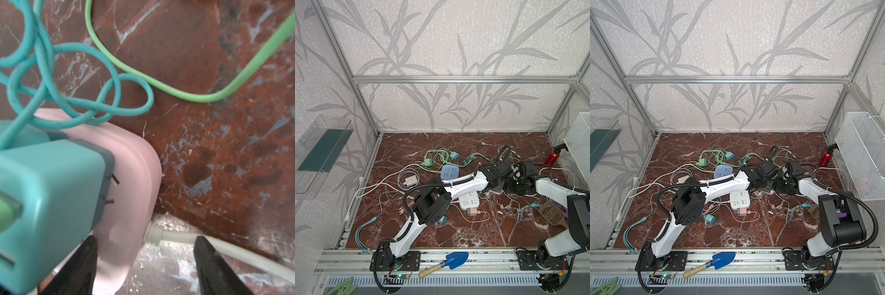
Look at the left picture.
How far left or right, up or down, and forward or back must the fingertips move to reach the pink socket at (x=133, y=166)? Give it in centimeters. Digits only. Positive means left and up and forward. (0.4, 4.2, 1.0)
